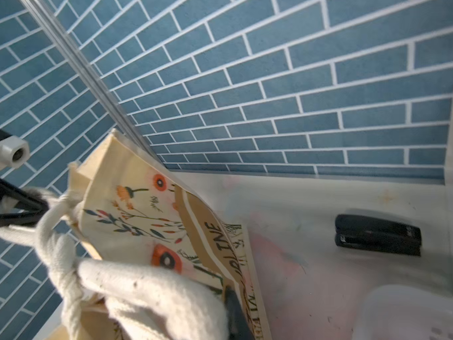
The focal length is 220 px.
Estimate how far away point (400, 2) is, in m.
0.271
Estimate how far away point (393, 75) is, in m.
0.322
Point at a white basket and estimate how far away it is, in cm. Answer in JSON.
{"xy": [412, 323], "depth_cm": 20.8}
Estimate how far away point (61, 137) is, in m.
0.637
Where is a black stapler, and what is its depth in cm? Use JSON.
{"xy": [365, 233], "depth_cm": 32.6}
